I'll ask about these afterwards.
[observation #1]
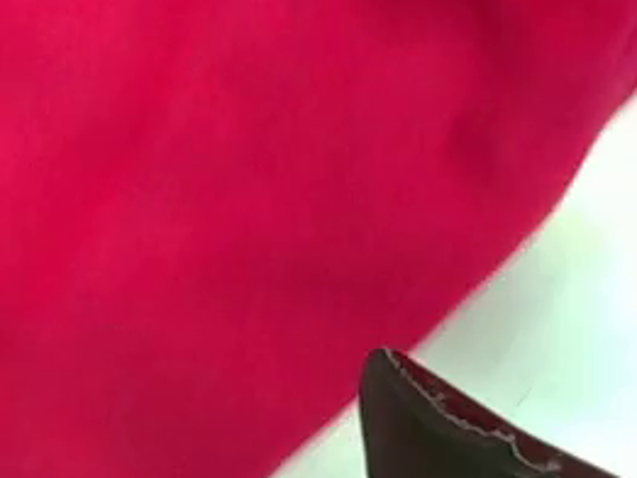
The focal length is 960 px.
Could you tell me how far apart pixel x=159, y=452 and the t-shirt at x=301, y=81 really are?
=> Approx. 106 millimetres
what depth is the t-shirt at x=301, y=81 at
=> Approx. 253 millimetres
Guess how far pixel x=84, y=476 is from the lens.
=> Approx. 259 millimetres
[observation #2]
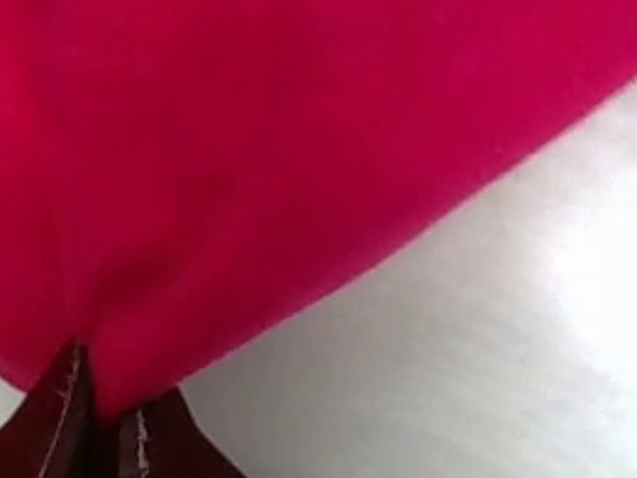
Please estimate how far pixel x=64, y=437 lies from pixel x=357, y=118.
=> Approx. 56 millimetres
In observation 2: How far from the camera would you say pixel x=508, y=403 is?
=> Approx. 142 millimetres
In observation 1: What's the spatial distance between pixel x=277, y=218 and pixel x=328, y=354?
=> Approx. 38 millimetres
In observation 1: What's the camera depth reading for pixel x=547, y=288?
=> Approx. 257 millimetres
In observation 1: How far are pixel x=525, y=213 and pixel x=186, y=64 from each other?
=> Approx. 95 millimetres
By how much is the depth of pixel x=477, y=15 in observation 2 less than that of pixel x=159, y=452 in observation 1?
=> 132 millimetres
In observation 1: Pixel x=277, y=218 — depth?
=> Approx. 256 millimetres
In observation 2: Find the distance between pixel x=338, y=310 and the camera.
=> Approx. 142 millimetres
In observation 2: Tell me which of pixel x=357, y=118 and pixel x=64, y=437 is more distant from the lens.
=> Pixel x=357, y=118
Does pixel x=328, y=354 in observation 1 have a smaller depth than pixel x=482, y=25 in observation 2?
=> No
